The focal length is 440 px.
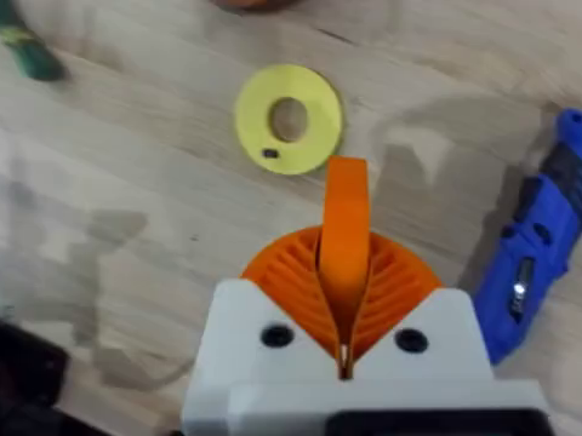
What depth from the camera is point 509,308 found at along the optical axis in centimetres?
32.3

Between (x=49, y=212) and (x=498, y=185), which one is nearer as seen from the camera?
(x=498, y=185)

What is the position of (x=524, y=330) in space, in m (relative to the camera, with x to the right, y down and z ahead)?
(0.179, 0.086, 0.327)

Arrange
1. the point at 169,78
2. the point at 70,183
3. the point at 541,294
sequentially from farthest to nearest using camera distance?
1. the point at 70,183
2. the point at 169,78
3. the point at 541,294

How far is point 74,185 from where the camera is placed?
44.2cm

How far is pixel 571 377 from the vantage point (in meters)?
0.360

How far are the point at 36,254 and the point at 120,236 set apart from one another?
9.8 cm

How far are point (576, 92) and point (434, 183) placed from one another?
0.127 meters

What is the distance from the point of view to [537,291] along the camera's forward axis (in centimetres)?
31.8

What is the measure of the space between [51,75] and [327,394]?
413mm

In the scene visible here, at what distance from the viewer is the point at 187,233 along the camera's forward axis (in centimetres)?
42.4

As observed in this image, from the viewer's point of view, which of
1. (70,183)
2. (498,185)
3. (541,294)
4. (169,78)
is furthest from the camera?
(70,183)

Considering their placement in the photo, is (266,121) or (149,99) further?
(149,99)

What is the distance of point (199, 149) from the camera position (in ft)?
1.323

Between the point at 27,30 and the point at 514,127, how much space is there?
424 mm

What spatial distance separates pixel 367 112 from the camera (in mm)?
361

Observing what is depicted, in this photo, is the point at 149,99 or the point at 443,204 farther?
the point at 149,99

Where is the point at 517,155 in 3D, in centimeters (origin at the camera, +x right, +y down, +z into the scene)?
(18.1, -5.0, 34.0)

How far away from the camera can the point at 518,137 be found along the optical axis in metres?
0.338

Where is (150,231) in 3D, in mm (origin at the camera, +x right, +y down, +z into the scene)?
(-131, 13, 433)

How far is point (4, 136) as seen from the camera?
0.447 meters

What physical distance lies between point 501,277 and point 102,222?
362 millimetres

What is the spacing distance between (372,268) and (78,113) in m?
0.359
